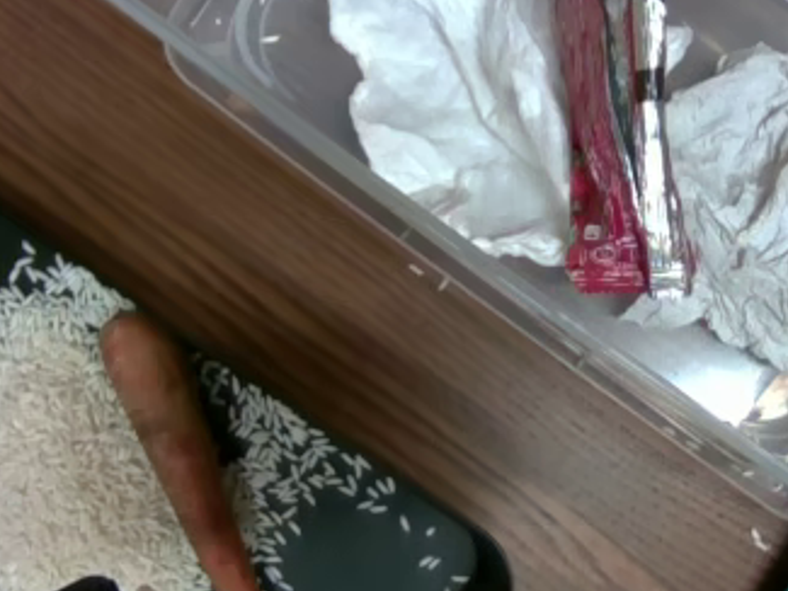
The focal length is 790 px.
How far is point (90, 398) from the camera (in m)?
0.290
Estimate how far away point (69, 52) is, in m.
0.293
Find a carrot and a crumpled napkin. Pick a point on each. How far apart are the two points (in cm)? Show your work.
Carrot: pixel (180, 463), depth ≈ 27.8 cm
Crumpled napkin: pixel (459, 112), depth ≈ 29.1 cm
Offset across the image ≈ 16.1 cm
Depth offset = 29.1 - 27.8 = 1.3 cm
Distance = sqrt(offset across the image^2 + depth offset^2) = sqrt(16.1^2 + 1.3^2) = 16.2 cm
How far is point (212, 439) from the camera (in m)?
0.299
